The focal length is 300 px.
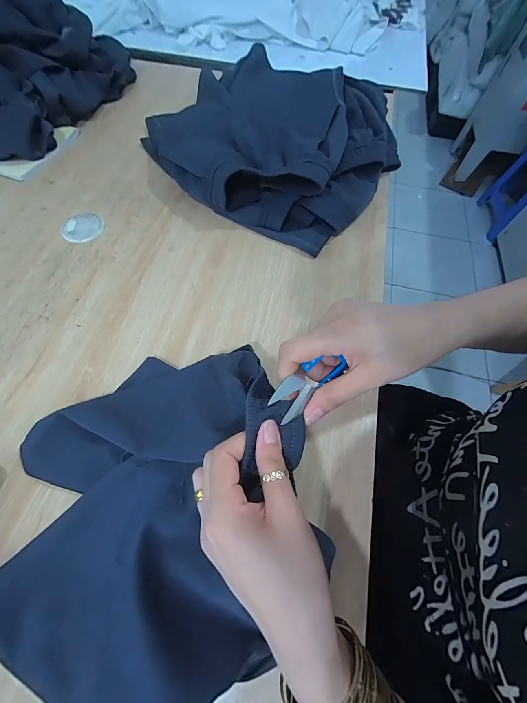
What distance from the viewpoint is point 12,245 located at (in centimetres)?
45.7

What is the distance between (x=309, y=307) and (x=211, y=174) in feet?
0.823

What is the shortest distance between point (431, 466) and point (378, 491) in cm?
7.2

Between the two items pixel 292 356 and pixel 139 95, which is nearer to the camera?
pixel 292 356

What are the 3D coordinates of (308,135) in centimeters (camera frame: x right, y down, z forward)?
(6.5, -32.3, 43.2)

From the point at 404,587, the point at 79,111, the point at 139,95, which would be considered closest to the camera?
the point at 404,587

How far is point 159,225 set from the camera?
492 mm

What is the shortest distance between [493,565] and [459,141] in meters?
2.489

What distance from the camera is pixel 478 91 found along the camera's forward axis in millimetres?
1698

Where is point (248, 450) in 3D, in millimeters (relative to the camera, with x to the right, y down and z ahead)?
(-12, 66, 208)

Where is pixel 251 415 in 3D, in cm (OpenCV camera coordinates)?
(-1.0, 4.6, 22.0)

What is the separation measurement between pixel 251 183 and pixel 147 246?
19.6cm

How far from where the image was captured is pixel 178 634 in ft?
0.826

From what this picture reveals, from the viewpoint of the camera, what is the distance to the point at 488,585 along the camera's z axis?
0.621 feet

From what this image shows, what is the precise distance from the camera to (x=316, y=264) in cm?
47.1

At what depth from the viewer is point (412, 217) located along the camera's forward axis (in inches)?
66.00

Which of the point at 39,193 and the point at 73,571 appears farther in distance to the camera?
the point at 39,193

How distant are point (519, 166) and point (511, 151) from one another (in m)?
0.103

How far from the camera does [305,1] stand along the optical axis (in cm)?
76.9

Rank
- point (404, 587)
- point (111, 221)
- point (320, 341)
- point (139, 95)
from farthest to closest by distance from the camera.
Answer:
point (139, 95), point (111, 221), point (404, 587), point (320, 341)

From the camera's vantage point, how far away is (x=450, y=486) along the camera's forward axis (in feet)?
0.960

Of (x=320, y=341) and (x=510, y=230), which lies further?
(x=510, y=230)

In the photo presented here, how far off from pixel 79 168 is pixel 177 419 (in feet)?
1.819
